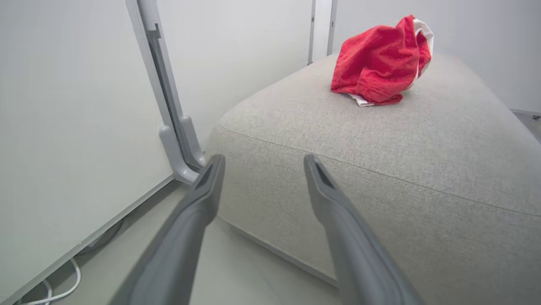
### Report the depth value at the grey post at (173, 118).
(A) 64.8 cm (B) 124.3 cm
A

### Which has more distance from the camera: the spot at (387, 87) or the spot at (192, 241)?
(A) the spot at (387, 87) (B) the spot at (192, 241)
A

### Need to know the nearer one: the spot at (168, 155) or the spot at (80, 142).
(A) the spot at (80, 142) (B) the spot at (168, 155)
A

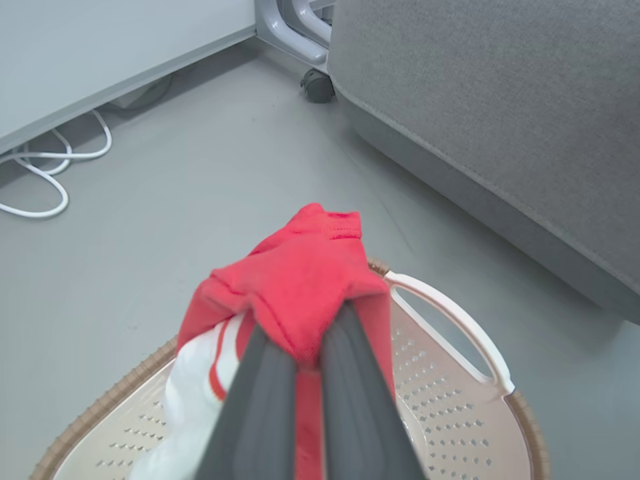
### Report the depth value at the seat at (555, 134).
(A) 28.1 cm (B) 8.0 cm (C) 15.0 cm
A

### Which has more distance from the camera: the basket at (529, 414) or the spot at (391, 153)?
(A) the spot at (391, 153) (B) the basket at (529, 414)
A

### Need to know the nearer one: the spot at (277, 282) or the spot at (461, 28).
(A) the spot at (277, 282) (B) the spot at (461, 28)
A

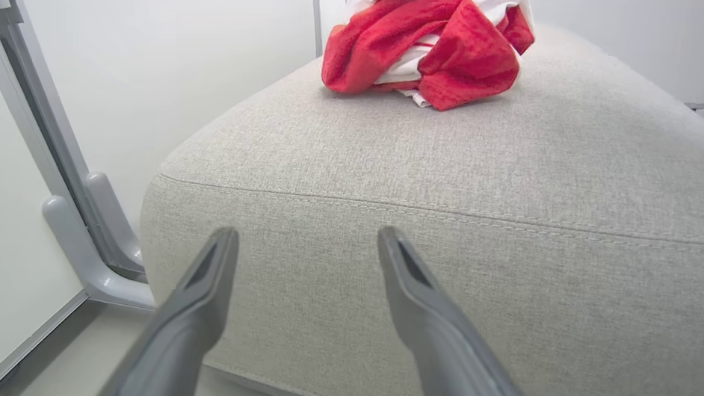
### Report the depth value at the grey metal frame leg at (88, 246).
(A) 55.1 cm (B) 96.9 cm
A

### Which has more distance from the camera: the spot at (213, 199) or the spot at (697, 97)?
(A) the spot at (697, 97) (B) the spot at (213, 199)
A

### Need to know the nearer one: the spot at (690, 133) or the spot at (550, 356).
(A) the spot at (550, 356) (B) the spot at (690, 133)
A

